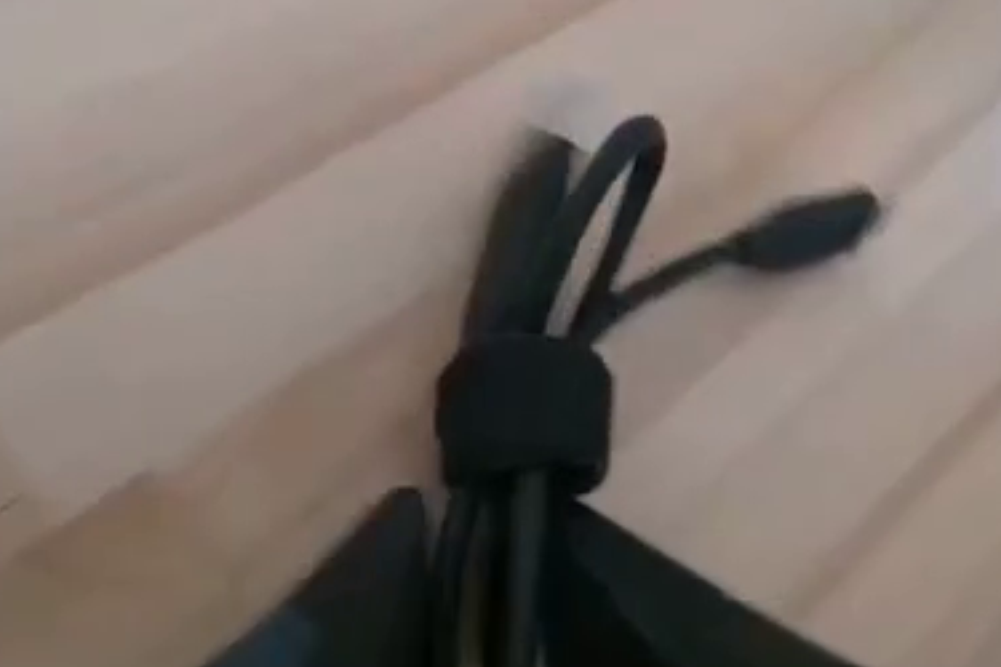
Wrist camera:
estimated width of the black strap:
1.7 cm
